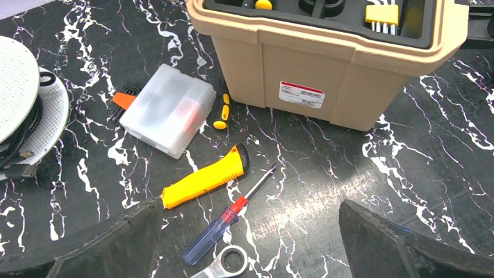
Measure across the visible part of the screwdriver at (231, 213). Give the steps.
Physical span ≈ 16.3 cm
Edge pixels: (186, 262), (276, 167)
Span in the image = sqrt((276 - 186)^2 + (262 - 167)^2) = 131 px
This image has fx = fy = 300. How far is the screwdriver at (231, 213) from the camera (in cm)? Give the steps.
Depth = focal length * physical span / span in the image = 300 * 16.3 / 131 = 37.3 cm
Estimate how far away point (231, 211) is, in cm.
36.8
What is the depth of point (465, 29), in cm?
24.9
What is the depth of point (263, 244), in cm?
36.6
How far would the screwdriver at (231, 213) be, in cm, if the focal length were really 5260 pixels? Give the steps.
Depth = focal length * physical span / span in the image = 5260 * 16.3 / 131 = 654.5 cm
